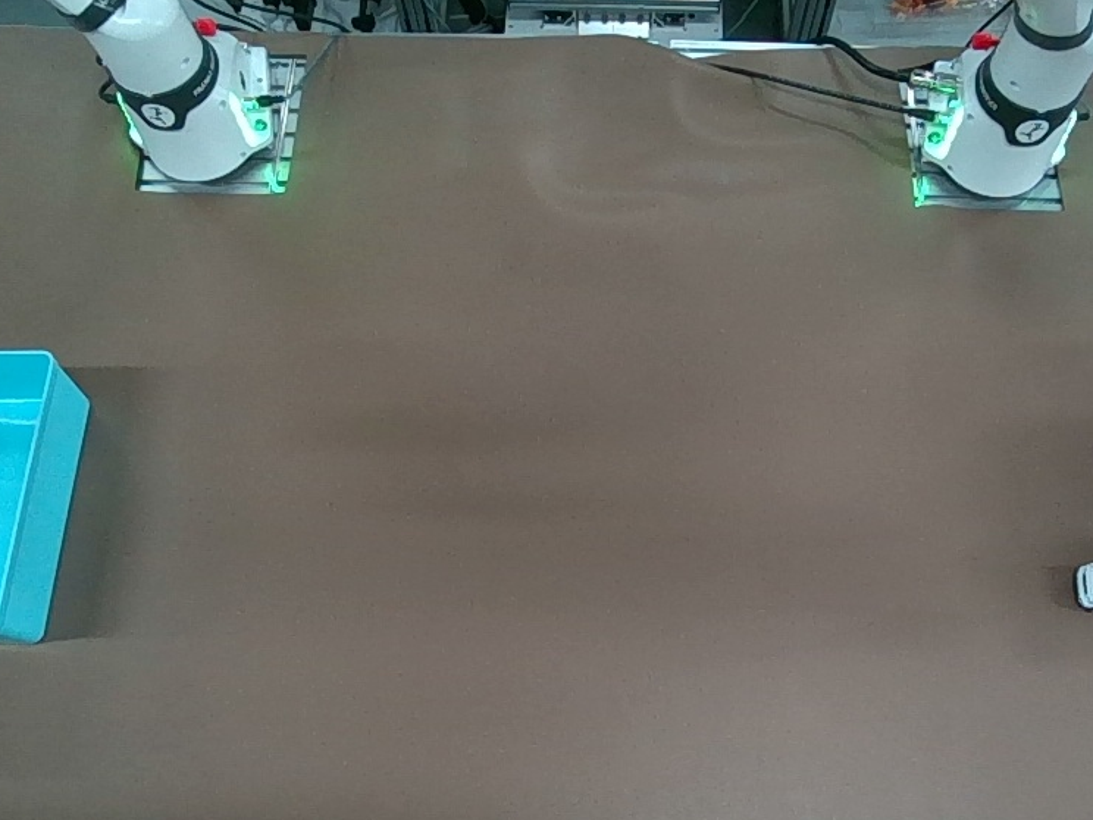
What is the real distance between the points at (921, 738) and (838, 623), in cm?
14.8
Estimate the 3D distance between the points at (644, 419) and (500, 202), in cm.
35.1
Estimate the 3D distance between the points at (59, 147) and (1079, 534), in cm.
137.5
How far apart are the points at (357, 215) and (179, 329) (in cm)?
26.6
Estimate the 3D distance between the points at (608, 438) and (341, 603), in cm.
36.2
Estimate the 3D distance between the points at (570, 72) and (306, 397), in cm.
57.3
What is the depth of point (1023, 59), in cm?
107.4
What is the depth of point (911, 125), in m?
1.28
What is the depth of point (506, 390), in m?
1.16
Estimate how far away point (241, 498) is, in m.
1.11
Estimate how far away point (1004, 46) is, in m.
1.09
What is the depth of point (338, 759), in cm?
101.8
